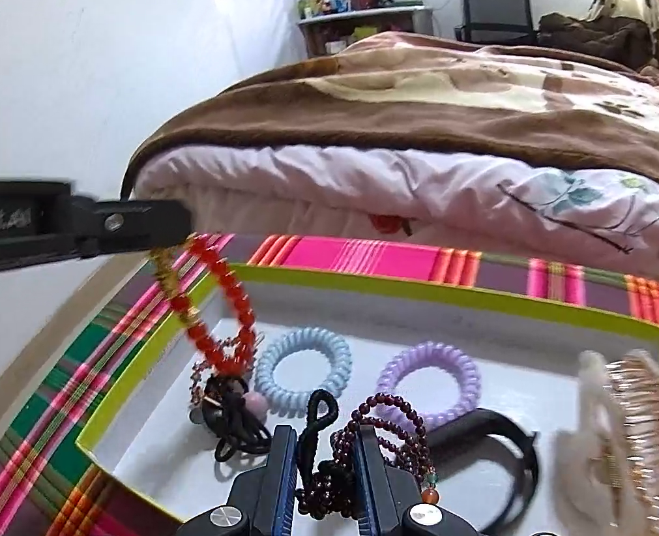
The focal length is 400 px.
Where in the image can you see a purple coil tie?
(428, 381)

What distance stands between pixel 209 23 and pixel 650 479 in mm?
2056

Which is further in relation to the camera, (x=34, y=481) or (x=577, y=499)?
(x=34, y=481)

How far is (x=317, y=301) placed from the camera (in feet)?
0.793

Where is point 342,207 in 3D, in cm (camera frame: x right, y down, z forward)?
(1.9, -9.2, 59.6)

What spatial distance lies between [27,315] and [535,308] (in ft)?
4.527

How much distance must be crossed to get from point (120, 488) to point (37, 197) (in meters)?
0.170

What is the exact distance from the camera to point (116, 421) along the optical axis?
0.606 ft

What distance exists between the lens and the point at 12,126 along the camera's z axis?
91.6cm

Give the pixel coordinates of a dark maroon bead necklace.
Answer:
[341, 443]

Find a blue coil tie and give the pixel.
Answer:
(303, 363)

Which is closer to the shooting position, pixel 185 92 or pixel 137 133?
pixel 137 133

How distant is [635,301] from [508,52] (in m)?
1.621

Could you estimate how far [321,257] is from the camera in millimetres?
305

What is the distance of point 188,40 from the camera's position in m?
1.500

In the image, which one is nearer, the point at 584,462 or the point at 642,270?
the point at 584,462

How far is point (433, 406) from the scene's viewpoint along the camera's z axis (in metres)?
0.183

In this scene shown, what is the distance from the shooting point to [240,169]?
0.630 m

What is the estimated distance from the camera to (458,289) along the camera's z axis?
0.666 feet

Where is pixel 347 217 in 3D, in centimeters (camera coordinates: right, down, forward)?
(2.8, -7.7, 60.7)
